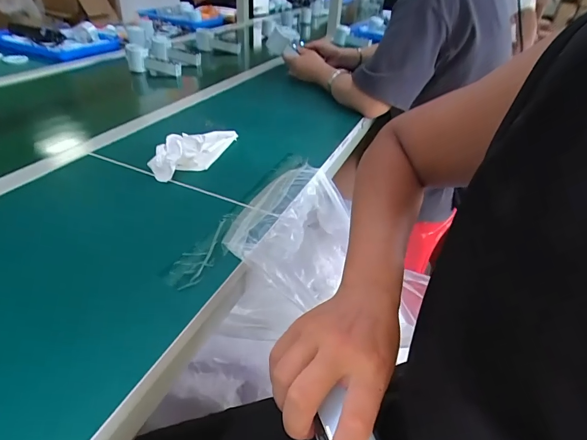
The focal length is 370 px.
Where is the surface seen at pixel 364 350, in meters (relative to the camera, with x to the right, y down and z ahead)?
(0.051, 0.094, 0.264)

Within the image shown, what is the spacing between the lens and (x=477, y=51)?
77.0 cm

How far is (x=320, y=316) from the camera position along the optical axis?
11.69 inches

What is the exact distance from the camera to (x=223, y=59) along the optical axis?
1325 millimetres

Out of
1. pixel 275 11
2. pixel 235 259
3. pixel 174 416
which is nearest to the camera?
pixel 235 259

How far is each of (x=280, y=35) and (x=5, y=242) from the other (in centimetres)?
85.5

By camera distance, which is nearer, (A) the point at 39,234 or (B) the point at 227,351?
(A) the point at 39,234

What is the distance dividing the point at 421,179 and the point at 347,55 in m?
0.852

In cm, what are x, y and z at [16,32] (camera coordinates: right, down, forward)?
(-90.1, -60.8, 117.0)

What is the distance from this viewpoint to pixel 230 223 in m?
0.480

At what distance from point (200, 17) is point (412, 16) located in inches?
50.53

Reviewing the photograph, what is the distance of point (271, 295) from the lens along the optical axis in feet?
1.799

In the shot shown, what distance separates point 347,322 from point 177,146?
396 millimetres

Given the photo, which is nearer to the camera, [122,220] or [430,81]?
[122,220]

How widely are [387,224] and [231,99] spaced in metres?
0.690

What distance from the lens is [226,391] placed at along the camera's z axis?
642 mm

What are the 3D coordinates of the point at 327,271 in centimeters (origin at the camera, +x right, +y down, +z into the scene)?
(8.1, 12.4, 88.5)

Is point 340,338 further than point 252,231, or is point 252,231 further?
point 252,231

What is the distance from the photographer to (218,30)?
1711 millimetres

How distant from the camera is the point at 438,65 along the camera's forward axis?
789 mm

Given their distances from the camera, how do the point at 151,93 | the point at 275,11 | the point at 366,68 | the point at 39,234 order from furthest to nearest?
the point at 275,11 > the point at 151,93 > the point at 366,68 > the point at 39,234

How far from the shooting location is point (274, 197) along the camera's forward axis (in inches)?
21.00

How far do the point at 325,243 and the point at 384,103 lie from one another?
0.373 meters
